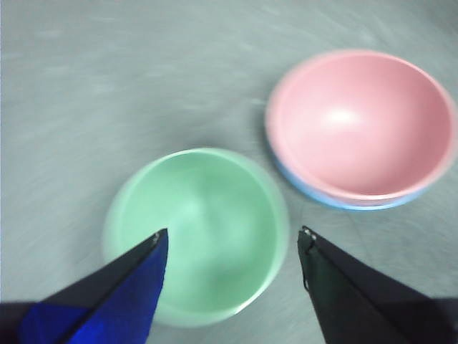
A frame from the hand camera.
How far do the fingertips need to slide left or right to match up with the red bowl at pixel (361, 125)? -> 140mm to the right
Is the blue bowl at pixel (315, 195) located at the right of the gripper, in this picture? Return a boolean. -> True
How far does the hand have to reach forward to get level with the red bowl at pixel (361, 125)? -> 253mm
Range to the blue bowl at pixel (315, 195)? -> 315mm
